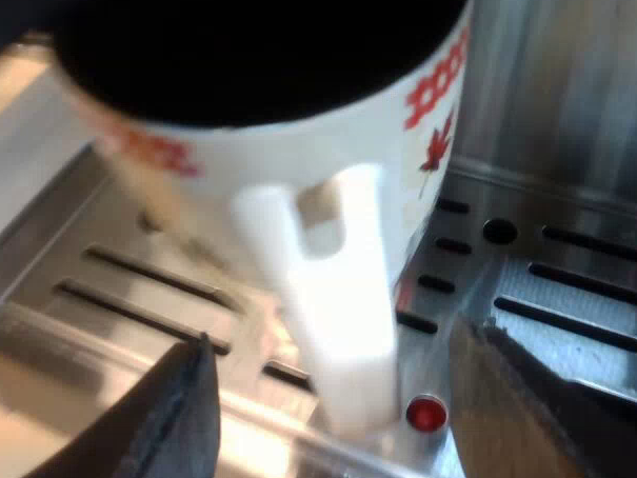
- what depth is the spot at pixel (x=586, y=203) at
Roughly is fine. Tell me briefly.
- Looks like 23 centimetres.
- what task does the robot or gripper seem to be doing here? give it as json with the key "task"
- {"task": "picking up or placing a cup on a slotted metal surface"}
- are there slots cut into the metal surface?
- yes, there are several long dark slots in it.
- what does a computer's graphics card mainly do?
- it mainly works out the images that get shown on the screen.
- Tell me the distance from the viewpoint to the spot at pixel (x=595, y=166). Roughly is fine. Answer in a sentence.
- The camera is 22 centimetres from the spot at pixel (x=595, y=166).
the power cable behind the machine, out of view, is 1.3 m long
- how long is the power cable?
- 1.3 m
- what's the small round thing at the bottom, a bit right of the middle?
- it's a shiny red dot set in the metal surface, maybe a light or a button.
